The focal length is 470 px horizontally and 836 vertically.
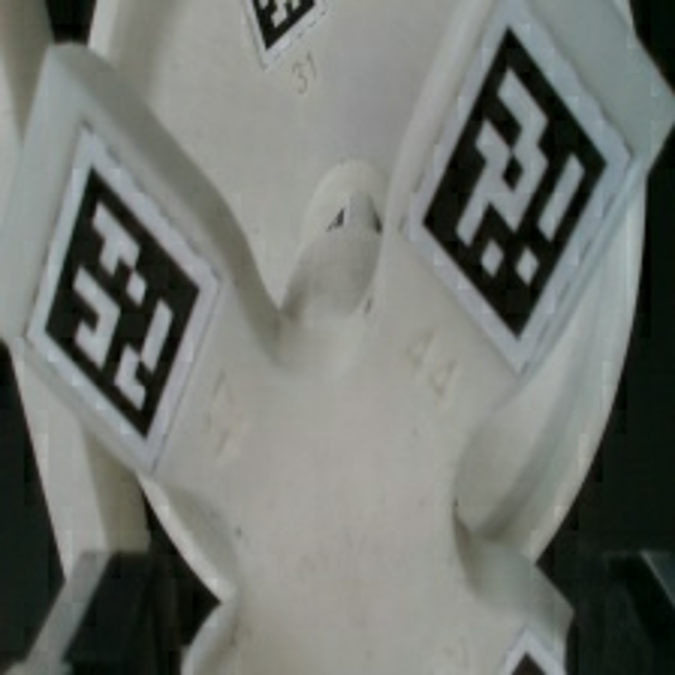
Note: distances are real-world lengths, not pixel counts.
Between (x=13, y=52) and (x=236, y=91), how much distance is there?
7.4cm

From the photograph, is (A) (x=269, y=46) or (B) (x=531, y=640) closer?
(B) (x=531, y=640)

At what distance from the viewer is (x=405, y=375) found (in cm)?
7.7

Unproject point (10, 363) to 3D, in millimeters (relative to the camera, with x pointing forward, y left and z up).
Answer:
(206, 143, -8)

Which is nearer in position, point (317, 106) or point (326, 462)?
point (326, 462)

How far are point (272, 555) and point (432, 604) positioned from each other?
2.9 centimetres

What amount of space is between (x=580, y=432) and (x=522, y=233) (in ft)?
0.434

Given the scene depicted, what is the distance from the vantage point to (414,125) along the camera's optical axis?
0.071 m

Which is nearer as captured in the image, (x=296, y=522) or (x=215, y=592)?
(x=296, y=522)

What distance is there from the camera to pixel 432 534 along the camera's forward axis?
3.25 inches

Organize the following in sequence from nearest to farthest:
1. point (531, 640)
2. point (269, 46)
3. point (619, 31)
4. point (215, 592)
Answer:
point (619, 31)
point (531, 640)
point (269, 46)
point (215, 592)

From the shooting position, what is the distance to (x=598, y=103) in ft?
0.220

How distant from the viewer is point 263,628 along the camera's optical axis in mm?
88

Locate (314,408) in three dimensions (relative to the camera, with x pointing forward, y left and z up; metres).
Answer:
(0.079, 0.005, -0.007)

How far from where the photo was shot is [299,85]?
0.175 m

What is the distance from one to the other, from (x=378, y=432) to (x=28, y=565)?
0.220 meters

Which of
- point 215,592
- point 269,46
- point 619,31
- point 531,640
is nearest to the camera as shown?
point 619,31

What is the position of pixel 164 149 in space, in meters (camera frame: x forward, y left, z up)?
(0.077, 0.029, 0.017)

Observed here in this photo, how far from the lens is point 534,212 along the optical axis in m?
0.071

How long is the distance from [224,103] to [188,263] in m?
0.112

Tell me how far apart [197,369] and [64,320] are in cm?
2.2

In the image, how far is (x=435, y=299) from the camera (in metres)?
0.074

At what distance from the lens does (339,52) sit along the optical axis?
172mm
